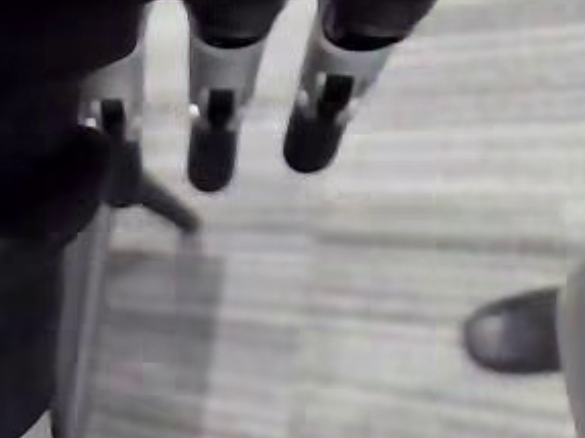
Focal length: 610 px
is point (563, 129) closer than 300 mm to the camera No
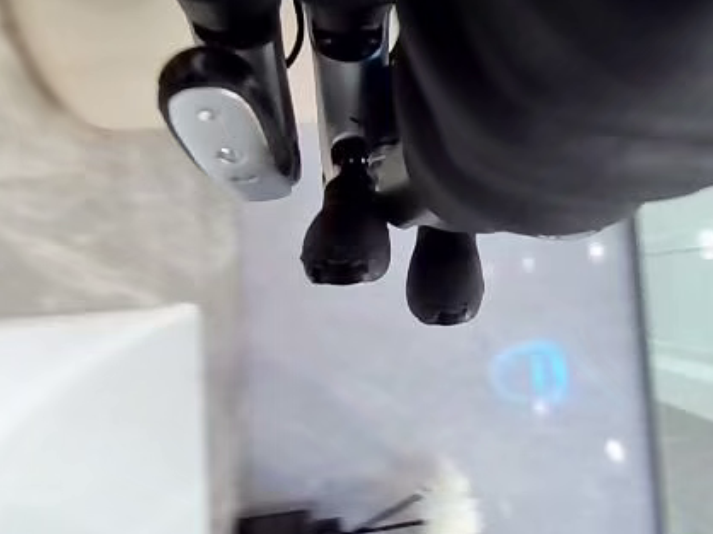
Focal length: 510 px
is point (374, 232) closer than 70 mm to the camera No
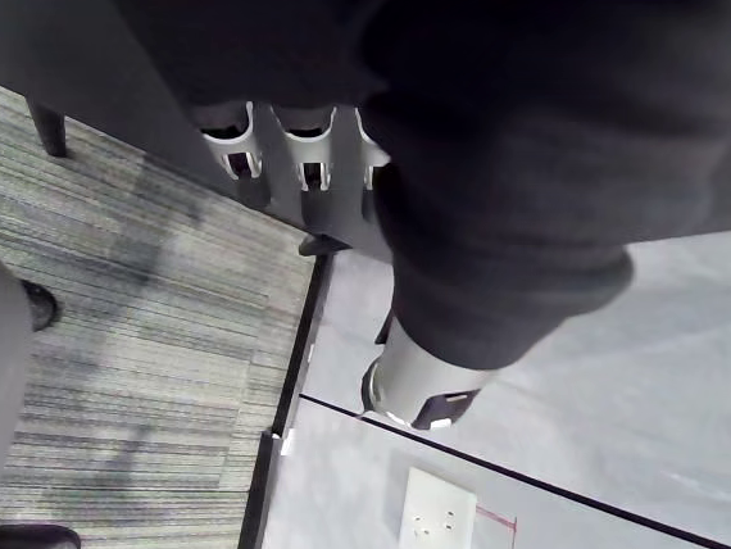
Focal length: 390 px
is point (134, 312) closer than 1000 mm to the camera Yes
